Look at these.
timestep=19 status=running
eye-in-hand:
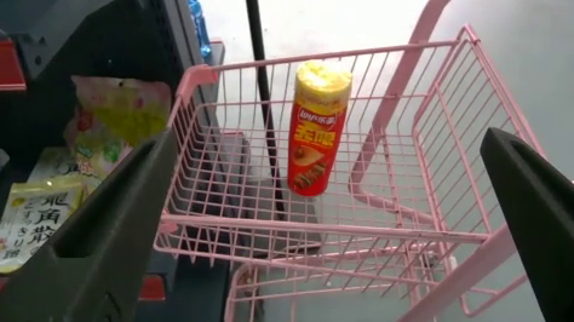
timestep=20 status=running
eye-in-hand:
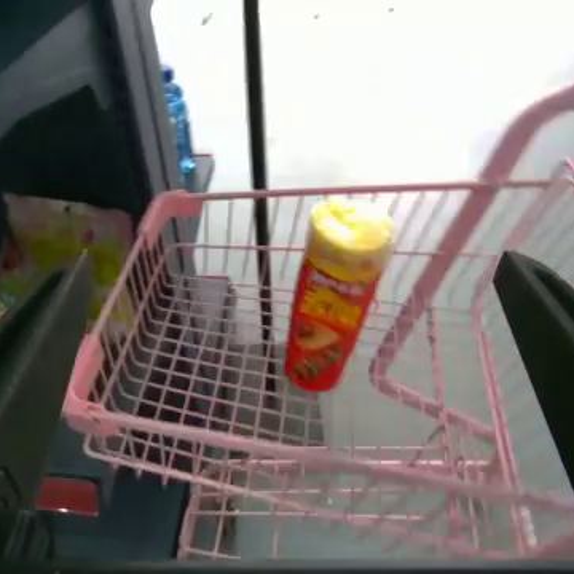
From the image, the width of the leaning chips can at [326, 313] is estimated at 6.6 cm.
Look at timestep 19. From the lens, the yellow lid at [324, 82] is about 46.3 cm away.
